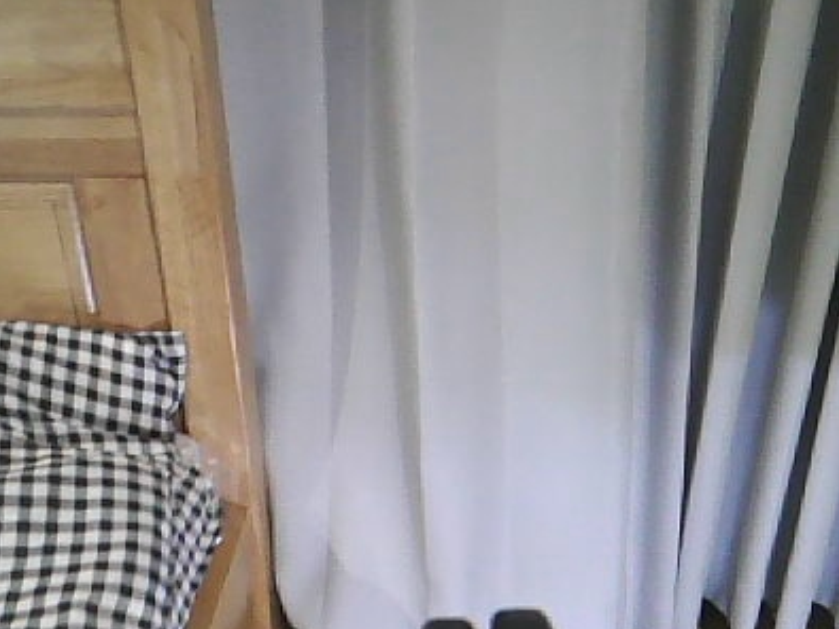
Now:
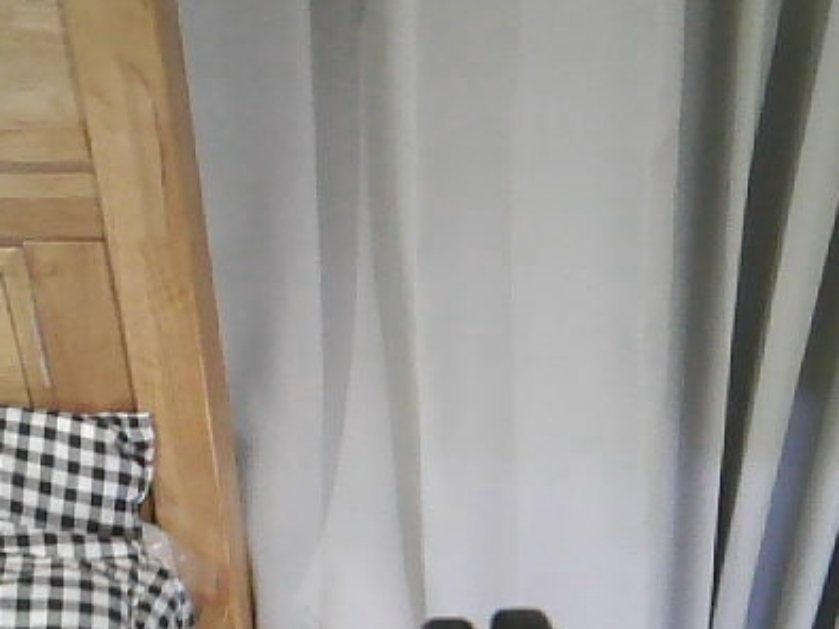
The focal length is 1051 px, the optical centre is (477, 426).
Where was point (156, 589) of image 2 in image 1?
[189, 483]
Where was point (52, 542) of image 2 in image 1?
[99, 440]
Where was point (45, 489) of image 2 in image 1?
[92, 396]
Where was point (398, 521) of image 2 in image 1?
[398, 437]
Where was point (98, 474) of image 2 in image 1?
[138, 385]
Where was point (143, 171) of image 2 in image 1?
[179, 114]
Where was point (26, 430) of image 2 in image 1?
[75, 345]
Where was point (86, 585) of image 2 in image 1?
[133, 468]
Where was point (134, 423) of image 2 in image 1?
[169, 341]
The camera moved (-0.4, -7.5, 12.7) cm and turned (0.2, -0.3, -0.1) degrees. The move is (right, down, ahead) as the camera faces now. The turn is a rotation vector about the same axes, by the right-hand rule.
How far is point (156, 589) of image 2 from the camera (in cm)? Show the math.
Same point in image 1: (189, 483)
Lens distortion: small
With the camera's turn undone = (189, 483) rotated by (-0.2, 0.3, 0.1) degrees = (195, 486)
Shift in y = 486 - 589 = -103 px
Pixels from centre = 486 - 426 = 60 px
Depth = (focal length × move down - pixels from centre × move ahead) / shift = (1051 × (-7.5) - 60 × 12.7) / (-103) = (-7882.5 - 762) / (-103) = -8644.5 / (-103) = 83.9 cm
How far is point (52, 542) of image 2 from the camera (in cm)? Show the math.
Same point in image 1: (99, 440)
Lens distortion: small
With the camera's turn undone = (99, 440) rotated by (-0.2, 0.3, 0.1) degrees = (105, 443)
Shift in y = 443 - 542 = -99 px
Pixels from centre = 443 - 426 = 17 px
Depth = (focal length × move down - pixels from centre × move ahead) / shift = (1051 × (-7.5) - 17 × 12.7) / (-99) = (-7882.5 - 215.9) / (-99) = -8098.4 / (-99) = 81.8 cm
